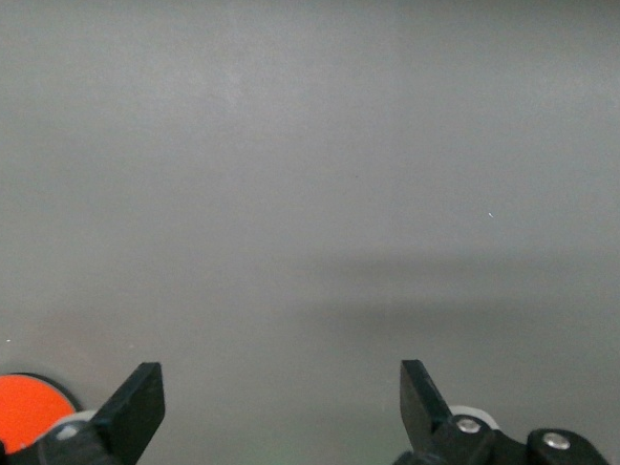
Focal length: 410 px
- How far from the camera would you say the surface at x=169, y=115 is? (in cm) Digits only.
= 53.2
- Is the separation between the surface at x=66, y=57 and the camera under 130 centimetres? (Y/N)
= Y
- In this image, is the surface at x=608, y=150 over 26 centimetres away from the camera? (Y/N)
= Y
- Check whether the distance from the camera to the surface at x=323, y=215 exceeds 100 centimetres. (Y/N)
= N
